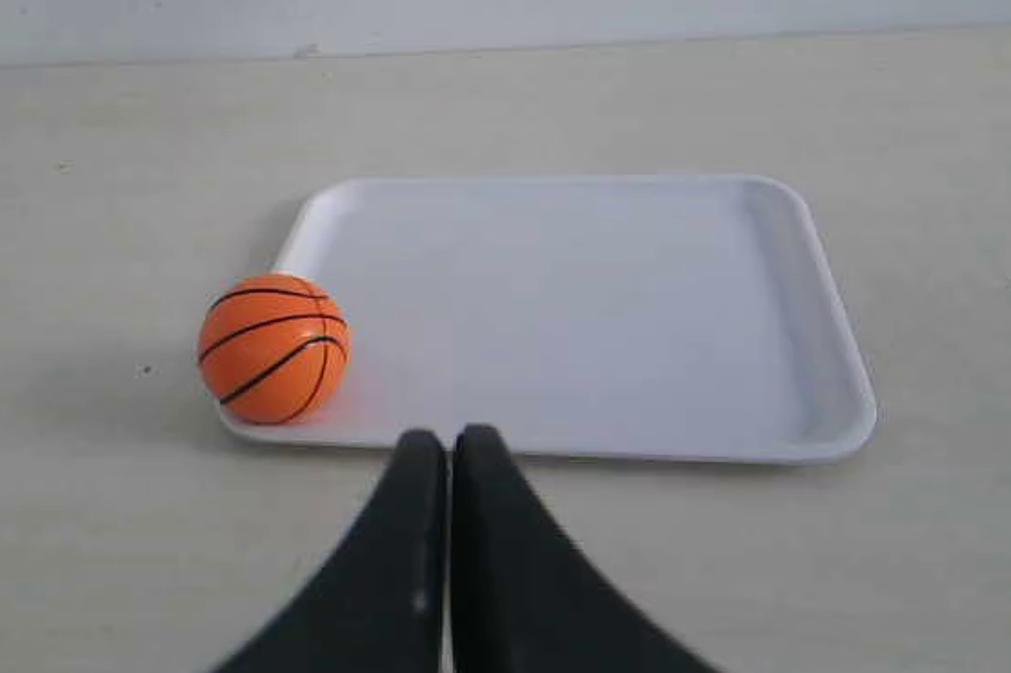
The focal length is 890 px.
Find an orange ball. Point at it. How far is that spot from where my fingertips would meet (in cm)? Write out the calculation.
Where the fingertips would meet: pixel (446, 492), depth ≈ 12.0 cm
Orange ball: pixel (273, 348), depth ≈ 33.9 cm
Ahead = object depth − fingertip depth = 33.9 − 12.0 = 21.9 cm
Right of the fingertips ≈ -6.6 cm
Down from the fingertips ≈ 0.3 cm
Total distance = √(ahead² + right² + down²) = √(21.9² + (-6.6)² + 0.3²) = 22.9 cm
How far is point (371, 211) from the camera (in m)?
0.49
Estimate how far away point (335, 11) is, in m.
0.66
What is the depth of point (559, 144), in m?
0.53
